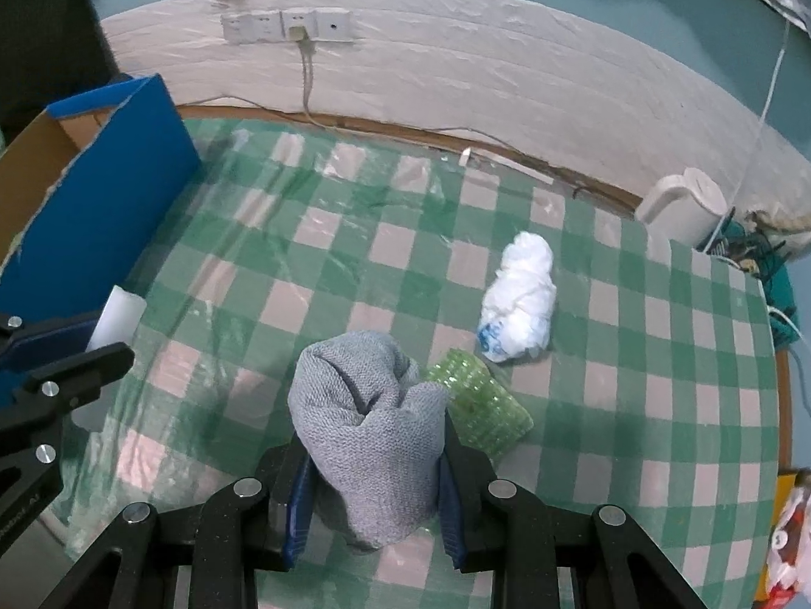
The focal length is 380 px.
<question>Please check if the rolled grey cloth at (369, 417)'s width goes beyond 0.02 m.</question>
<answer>Yes</answer>
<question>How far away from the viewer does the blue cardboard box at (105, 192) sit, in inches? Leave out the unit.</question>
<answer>8.4</answer>
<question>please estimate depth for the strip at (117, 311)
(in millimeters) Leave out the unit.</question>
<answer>134</answer>
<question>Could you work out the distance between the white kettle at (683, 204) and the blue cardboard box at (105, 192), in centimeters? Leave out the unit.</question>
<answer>85.0</answer>
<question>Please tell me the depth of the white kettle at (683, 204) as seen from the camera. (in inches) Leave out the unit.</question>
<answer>20.0</answer>
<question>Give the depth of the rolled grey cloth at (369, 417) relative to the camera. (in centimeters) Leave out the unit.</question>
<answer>8.3</answer>
